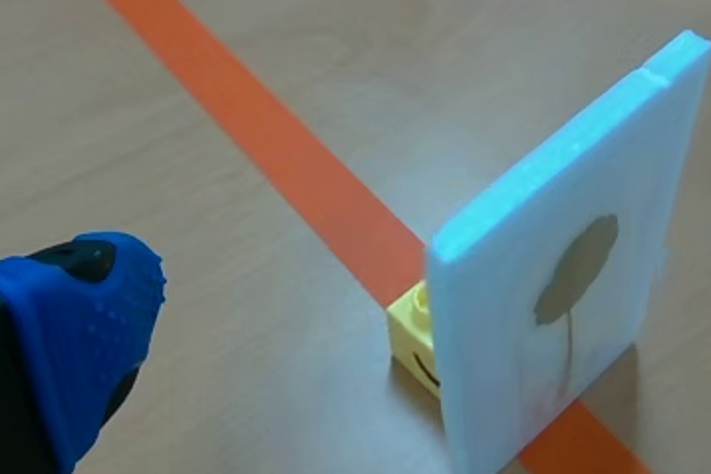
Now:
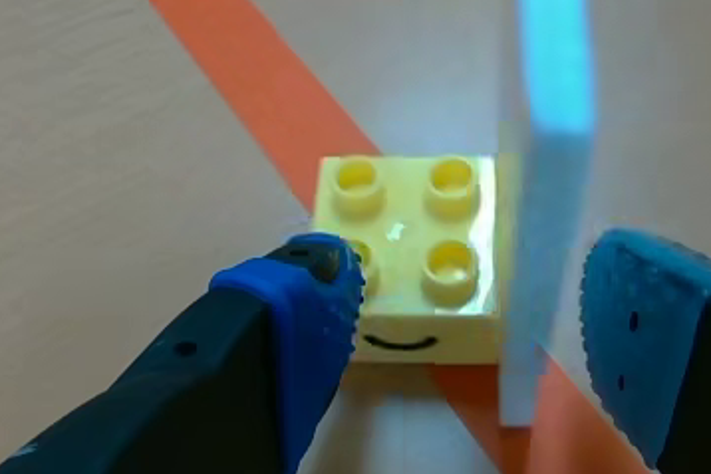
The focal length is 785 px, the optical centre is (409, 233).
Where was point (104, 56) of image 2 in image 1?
[222, 210]
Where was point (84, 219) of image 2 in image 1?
[227, 353]
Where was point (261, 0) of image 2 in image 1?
[350, 156]
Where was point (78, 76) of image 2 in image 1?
[203, 228]
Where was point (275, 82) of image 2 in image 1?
[372, 227]
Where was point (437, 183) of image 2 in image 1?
hidden
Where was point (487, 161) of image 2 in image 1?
hidden
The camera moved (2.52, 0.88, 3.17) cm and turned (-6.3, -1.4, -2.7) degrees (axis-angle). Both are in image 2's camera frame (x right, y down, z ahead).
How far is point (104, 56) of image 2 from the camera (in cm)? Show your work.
In image 1: (222, 210)
Lens distortion: small
With the camera's turn undone = (222, 210) rotated by (6.3, 1.4, 2.7) degrees = (244, 115)
Disparity in x = 244 - 104 = 140 px
Pixels from centre = 244 - 409 = -165 px
Depth = (focal length * move right - pixels from centre * move ahead) / disparity = (785 * 2.52 - (-165) * 3.17) / 140 = (1978.2 - (-523.05)) / 140 = 2501.25 / 140 = 17.9 cm
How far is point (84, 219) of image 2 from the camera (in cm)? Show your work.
In image 1: (227, 353)
Lens distortion: small
With the camera's turn undone = (227, 353) rotated by (6.3, 1.4, 2.7) degrees = (245, 257)
Disparity in x = 245 - 84 = 161 px
Pixels from centre = 245 - 409 = -164 px
Depth = (focal length * move right - pixels from centre * move ahead) / disparity = (785 * 2.52 - (-164) * 3.17) / 161 = (1978.2 - (-519.88)) / 161 = 2498.08 / 161 = 15.5 cm
